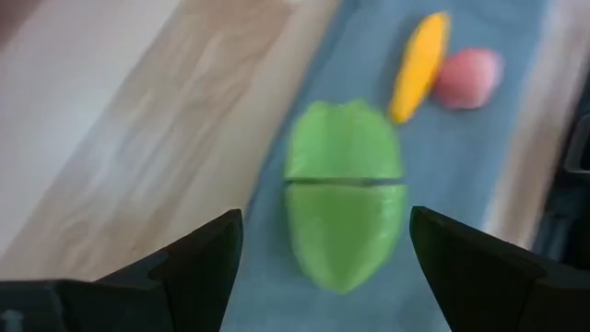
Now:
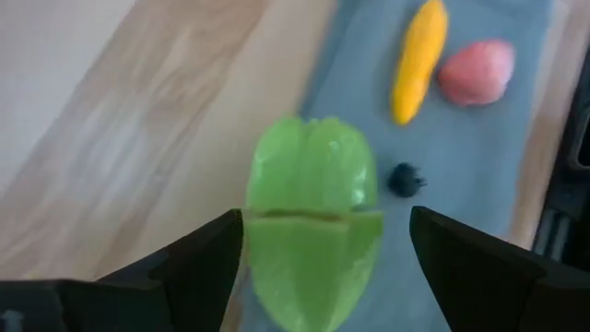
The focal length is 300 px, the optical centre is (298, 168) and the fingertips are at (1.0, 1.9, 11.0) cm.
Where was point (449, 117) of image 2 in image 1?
[443, 119]
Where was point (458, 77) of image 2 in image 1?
[449, 81]
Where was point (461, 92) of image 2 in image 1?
[452, 95]
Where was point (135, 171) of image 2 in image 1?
[169, 162]
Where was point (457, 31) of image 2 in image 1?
[455, 41]
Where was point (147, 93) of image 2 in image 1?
[183, 92]
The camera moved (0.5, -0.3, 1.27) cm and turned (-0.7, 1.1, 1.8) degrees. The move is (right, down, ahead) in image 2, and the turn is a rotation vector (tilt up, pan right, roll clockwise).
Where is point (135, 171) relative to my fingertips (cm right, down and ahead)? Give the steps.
Same point in image 1: (169, 162)
Lens distortion: small
Corrected for the turn = (169, 162) rotated by (0.7, -1.1, -1.8) degrees = (162, 162)
Parallax in x = 162 - 135 = 27 px
Pixels from centre = 162 - 298 = -136 px
Depth = (focal length · move right - pixels from centre · move ahead) / parallax = (300 · 0.5 - (-136) · 1.27) / 27 = (150 - (-172.72)) / 27 = 322.72 / 27 = 12.0 cm
Right of the camera = (x - centre x) · depth / focal length = (135 - 298) · 12.0 / 300 = -6.5 cm
Down from the camera = (y - centre y) · depth / focal length = (171 - 168) · 12.0 / 300 = 0.1 cm
Offset = (right, down, depth) - fingertips = (-6.5, 0.1, 12.0) - (1.0, 1.9, 11.0) = (-7.5, -1.8, 1.0) cm
Would the fingertips close on that exact spot? no
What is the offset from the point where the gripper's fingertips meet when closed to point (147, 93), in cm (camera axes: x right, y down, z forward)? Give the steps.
Same point in image 1: (183, 92)
Lens distortion: small
Corrected for the turn = (183, 92) rotated by (0.7, -1.1, -1.8) degrees = (174, 91)
Parallax in x = 174 - 147 = 27 px
Pixels from centre = 174 - 298 = -124 px
Depth = (focal length · move right - pixels from centre · move ahead) / parallax = (300 · 0.5 - (-124) · 1.27) / 27 = (150 - (-157.48)) / 27 = 307.48 / 27 = 11.4 cm
Right of the camera = (x - centre x) · depth / focal length = (147 - 298) · 11.4 / 300 = -5.7 cm
Down from the camera = (y - centre y) · depth / focal length = (93 - 168) · 11.4 / 300 = -2.9 cm
Offset = (right, down, depth) - fingertips = (-5.7, -2.9, 11.4) - (1.0, 1.9, 11.0) = (-6.7, -4.8, 0.4) cm
Would the fingertips close on that exact spot? no
